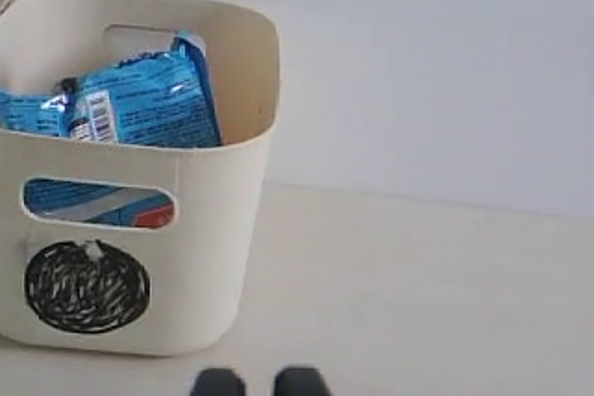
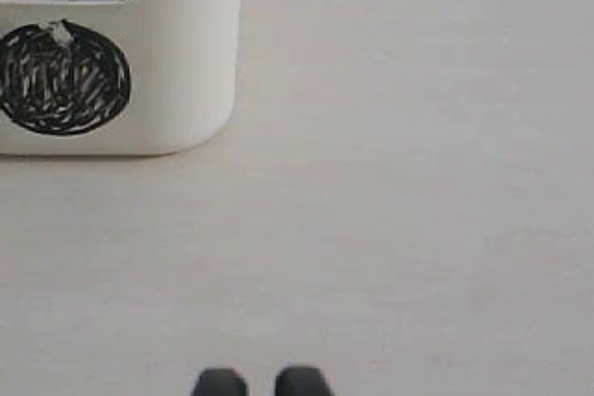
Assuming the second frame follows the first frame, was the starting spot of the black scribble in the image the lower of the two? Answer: yes
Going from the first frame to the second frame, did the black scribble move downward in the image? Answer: no
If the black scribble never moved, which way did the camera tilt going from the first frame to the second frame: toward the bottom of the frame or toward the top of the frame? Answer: toward the bottom of the frame
